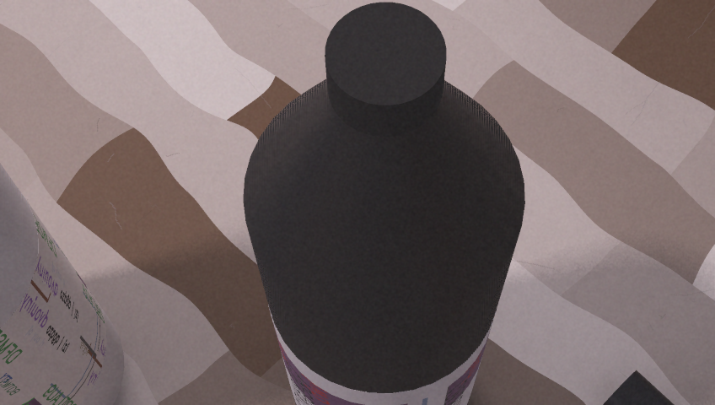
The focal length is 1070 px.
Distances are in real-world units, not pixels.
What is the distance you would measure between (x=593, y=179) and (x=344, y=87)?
360 mm

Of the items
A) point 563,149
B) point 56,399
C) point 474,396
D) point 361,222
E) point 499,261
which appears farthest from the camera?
point 563,149

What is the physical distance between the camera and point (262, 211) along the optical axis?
321 mm

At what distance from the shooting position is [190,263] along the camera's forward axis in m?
0.576

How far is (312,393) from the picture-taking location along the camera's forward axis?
1.397 feet

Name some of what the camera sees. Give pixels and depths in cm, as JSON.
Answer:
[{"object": "bottle", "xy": [384, 219], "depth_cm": 29.3}]

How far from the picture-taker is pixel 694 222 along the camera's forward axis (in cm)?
58.1

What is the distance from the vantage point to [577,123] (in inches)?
23.95

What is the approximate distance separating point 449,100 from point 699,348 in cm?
31.7

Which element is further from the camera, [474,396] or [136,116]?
[136,116]

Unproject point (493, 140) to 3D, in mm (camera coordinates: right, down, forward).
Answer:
(41, -18, 319)

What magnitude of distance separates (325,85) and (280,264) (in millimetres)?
57

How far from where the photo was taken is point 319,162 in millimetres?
292

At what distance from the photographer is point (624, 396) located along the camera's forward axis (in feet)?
1.692

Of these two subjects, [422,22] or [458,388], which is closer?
[422,22]

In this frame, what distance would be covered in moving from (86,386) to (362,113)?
289 mm

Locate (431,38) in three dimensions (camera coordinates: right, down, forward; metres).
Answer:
(0.018, -0.041, 0.265)

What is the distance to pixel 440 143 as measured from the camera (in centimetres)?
28.6
